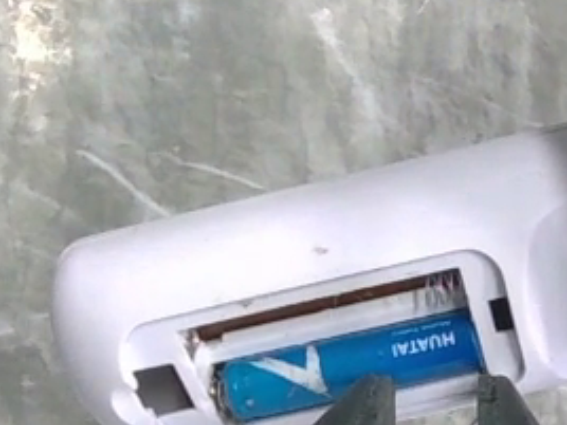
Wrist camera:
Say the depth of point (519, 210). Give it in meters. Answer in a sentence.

Point (519, 210) sits 0.133 m from the camera.

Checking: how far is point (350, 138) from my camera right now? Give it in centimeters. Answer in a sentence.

From the viewpoint of this photo, point (350, 138) is 27.4 cm away.

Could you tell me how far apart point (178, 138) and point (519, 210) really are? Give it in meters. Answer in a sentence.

A string stretched from point (178, 138) to point (519, 210) would measure 0.136 m.

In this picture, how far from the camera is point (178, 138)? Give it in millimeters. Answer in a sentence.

In camera coordinates, point (178, 138) has a depth of 254 mm.

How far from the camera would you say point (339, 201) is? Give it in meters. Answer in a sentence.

Point (339, 201) lies at roughly 0.143 m from the camera.

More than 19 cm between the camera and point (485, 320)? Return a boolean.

false

